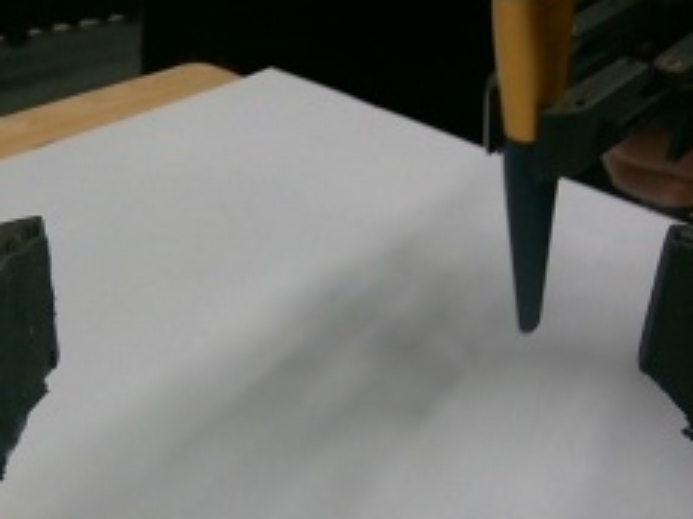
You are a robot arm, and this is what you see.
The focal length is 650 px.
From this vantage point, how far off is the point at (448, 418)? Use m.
0.320 m
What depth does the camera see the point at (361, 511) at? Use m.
0.270 m
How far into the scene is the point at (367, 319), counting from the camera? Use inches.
14.5 in
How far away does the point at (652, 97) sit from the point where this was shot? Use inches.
7.8 in
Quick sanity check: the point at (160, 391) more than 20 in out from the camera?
no
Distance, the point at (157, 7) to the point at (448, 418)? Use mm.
1407 mm
